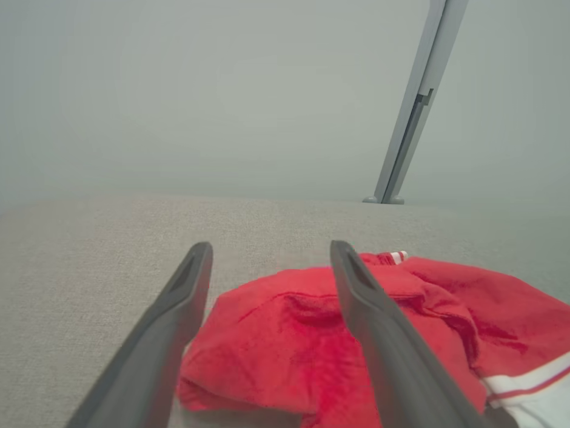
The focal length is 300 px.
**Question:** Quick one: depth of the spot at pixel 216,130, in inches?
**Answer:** Roughly 25.7 inches from the viewpoint.

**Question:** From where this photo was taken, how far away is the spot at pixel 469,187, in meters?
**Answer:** 0.804 meters from the camera.

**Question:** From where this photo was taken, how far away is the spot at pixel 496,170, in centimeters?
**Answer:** 78.0 centimeters, roughly.

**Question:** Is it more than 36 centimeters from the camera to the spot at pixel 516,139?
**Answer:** Yes

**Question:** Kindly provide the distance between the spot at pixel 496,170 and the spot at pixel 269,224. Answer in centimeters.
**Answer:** 70.4 centimeters or so.

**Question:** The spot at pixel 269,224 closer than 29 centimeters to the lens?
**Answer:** No

